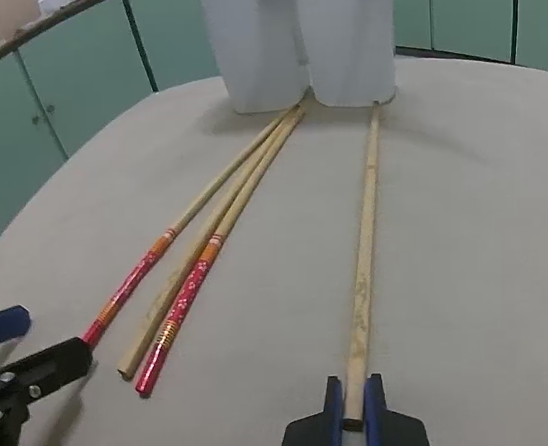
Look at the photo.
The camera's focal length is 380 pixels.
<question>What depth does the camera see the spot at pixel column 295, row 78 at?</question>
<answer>Roughly 301 mm</answer>
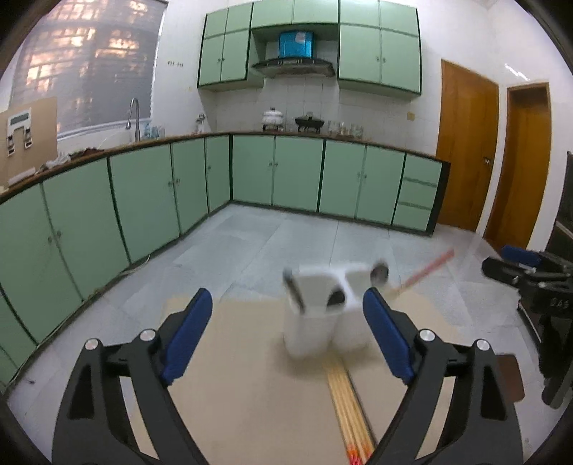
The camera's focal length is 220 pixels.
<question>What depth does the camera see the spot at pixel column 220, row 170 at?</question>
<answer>Roughly 2002 mm</answer>
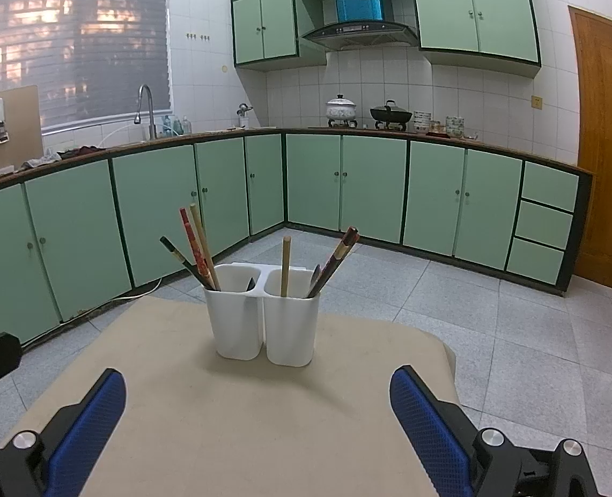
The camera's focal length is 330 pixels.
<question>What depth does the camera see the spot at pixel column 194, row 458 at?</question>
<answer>Roughly 288 mm</answer>
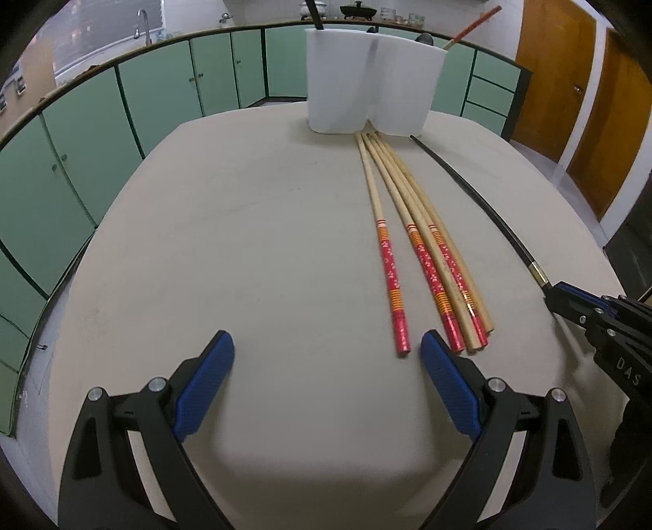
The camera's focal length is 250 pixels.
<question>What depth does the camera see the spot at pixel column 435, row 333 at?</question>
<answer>Roughly 107 mm</answer>
